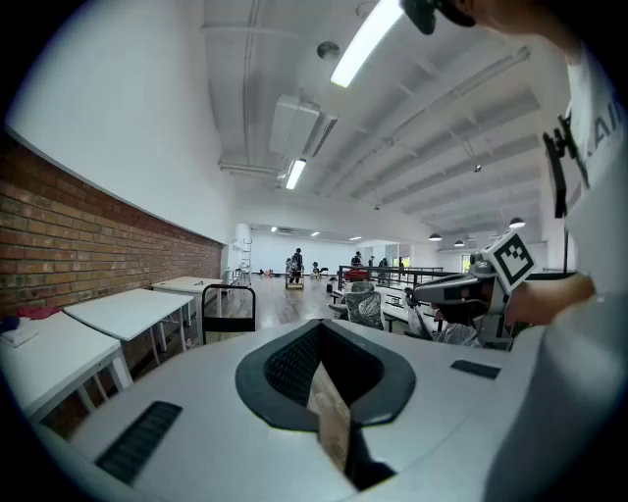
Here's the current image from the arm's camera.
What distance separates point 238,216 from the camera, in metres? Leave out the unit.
3.964
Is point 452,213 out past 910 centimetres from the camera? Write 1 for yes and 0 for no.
0
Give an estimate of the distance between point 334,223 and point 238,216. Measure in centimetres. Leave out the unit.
297.4
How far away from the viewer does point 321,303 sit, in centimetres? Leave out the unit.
377.6
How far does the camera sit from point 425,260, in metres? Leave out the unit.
5.443
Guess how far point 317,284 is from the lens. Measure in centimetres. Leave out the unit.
570.5
